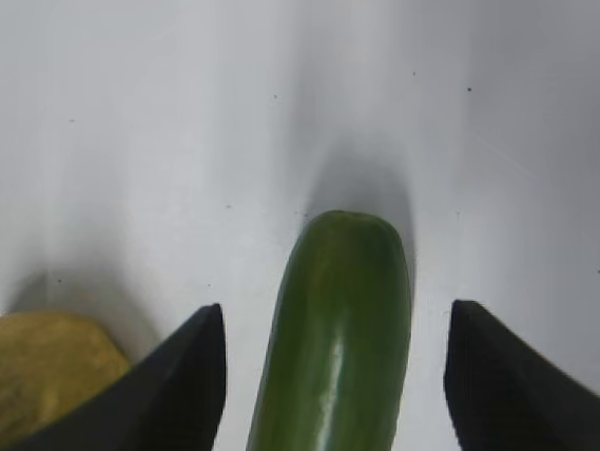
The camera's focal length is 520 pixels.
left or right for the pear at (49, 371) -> left
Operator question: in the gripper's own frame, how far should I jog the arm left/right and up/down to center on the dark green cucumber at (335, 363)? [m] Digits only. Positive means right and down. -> 0.001, 0.025
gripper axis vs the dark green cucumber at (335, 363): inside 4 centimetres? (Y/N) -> Y.
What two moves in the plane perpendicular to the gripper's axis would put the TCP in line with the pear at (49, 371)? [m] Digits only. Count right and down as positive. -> -0.086, 0.032
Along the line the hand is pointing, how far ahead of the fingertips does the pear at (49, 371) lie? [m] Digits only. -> 0.029
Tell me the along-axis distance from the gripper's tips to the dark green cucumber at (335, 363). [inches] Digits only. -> 0.9
